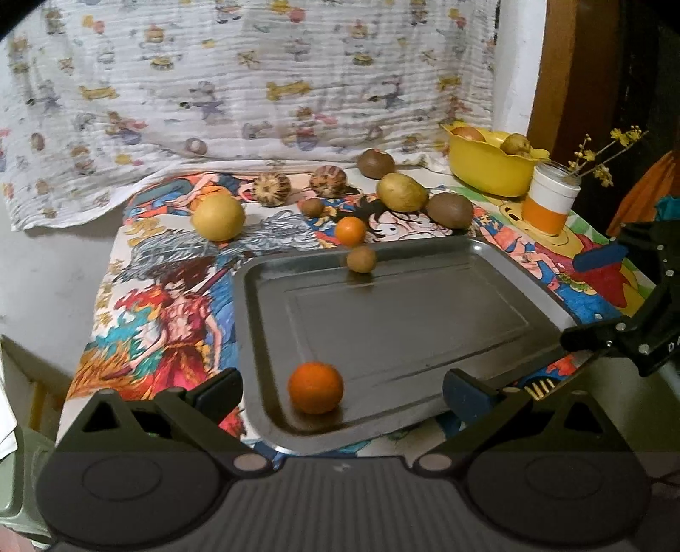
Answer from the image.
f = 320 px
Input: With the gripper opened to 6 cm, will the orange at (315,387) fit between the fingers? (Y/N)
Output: Y
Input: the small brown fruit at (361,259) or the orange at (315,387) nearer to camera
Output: The orange
